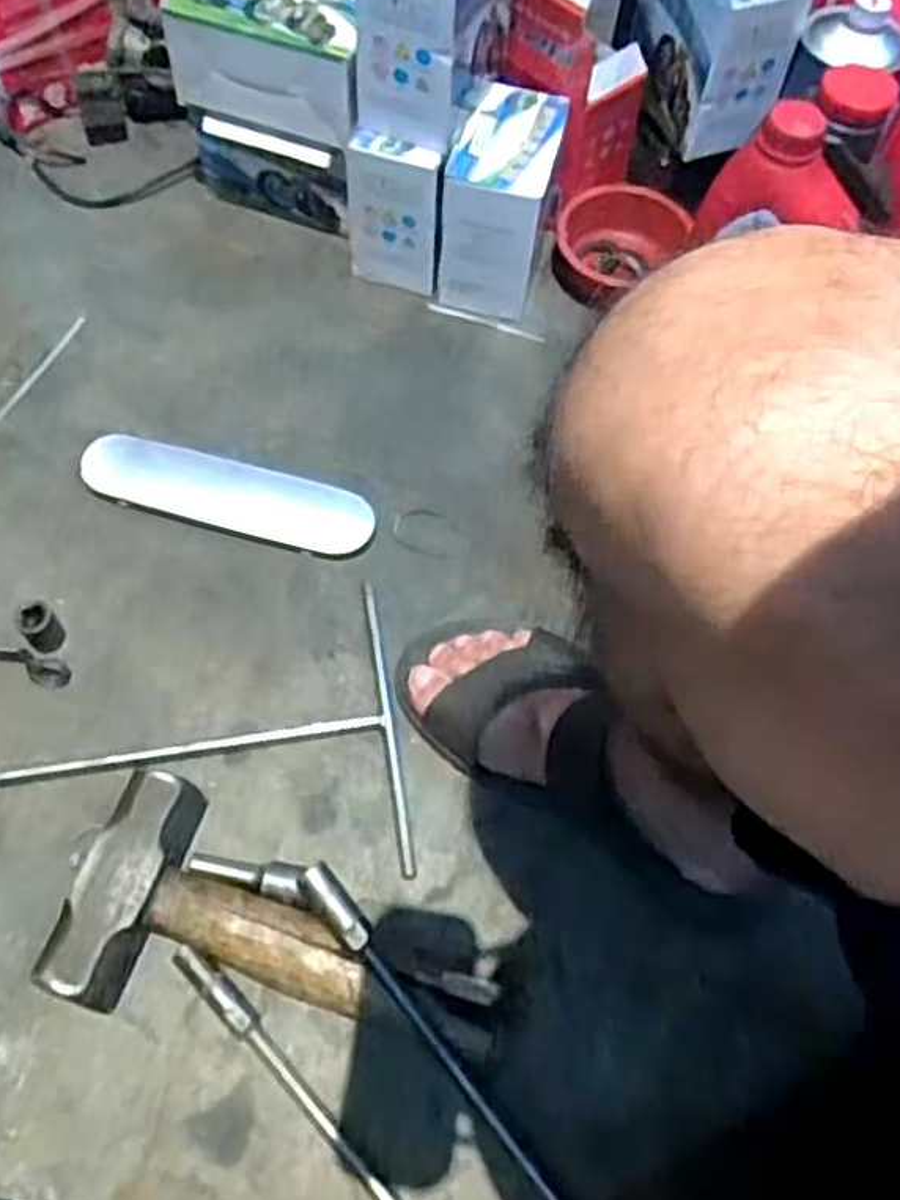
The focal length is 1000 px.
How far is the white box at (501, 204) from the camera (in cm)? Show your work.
Opposite edges: (518, 87), (468, 314)
Physical size ~ 19.3 cm
Apparent size = sqrt((518 - 468)**2 + (314 - 87)**2) = 232 px
Depth = focal length * physical size / apparent size = 1000 * 19.3 / 232 = 83.2 cm
